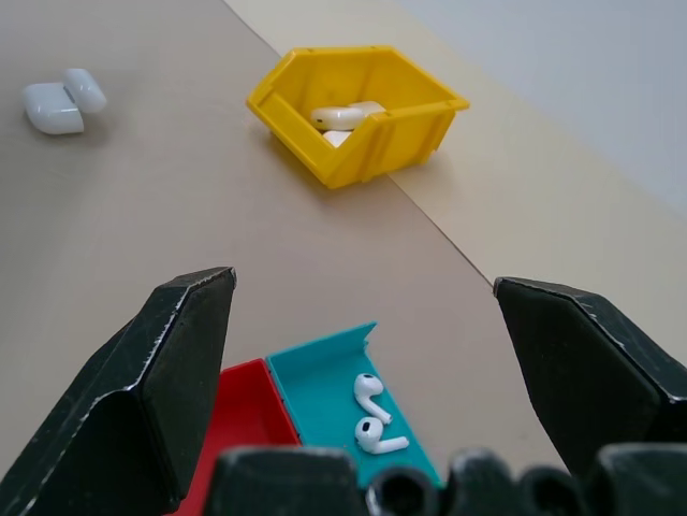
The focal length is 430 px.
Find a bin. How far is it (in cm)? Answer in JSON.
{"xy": [403, 118], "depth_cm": 35.5}
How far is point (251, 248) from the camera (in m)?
0.303
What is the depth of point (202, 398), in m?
0.075
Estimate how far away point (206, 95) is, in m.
0.427
